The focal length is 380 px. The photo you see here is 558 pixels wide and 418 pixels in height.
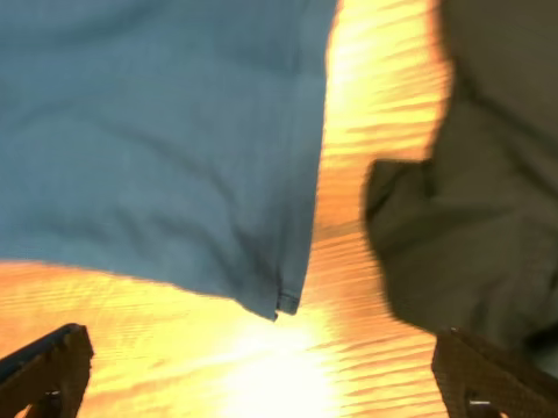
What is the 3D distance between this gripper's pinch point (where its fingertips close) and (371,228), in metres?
0.18

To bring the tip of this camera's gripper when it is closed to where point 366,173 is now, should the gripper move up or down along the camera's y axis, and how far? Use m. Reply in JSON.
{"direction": "up", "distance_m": 0.059}

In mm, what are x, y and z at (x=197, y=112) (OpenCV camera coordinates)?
(-57, -67, 259)

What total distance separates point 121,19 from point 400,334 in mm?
297

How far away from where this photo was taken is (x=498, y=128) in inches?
9.33

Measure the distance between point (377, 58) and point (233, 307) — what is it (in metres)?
0.20

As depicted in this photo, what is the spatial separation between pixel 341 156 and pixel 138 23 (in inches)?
6.47

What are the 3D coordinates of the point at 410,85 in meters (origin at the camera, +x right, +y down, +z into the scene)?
(0.085, -0.080, 0.248)

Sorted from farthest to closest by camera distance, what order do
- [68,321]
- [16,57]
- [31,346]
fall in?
[68,321], [16,57], [31,346]

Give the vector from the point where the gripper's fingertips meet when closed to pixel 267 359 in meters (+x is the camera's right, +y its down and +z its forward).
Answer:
(-0.004, 0.081, 0.194)

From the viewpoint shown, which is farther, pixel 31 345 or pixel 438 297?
pixel 438 297

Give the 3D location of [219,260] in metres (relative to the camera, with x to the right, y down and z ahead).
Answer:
(-0.044, 0.038, 0.277)

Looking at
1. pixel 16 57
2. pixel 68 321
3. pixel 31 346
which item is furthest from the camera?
pixel 68 321

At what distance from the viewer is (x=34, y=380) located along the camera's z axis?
0.231 ft

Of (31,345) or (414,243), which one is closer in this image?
(31,345)

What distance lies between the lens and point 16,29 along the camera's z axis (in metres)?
0.26

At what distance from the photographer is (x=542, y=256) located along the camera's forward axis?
0.799ft

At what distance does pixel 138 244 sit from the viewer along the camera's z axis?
0.914ft

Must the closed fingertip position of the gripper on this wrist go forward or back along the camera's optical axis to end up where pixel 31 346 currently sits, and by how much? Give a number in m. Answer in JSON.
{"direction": "back", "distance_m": 0.020}

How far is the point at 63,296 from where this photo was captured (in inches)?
11.43

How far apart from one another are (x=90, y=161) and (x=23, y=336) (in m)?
0.16

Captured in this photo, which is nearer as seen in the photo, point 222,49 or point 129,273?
point 222,49

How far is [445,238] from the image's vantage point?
25.0cm

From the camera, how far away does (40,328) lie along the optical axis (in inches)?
11.68

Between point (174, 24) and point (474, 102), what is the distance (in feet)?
0.66

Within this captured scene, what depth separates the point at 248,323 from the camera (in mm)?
285

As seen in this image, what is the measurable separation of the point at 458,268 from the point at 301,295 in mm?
107
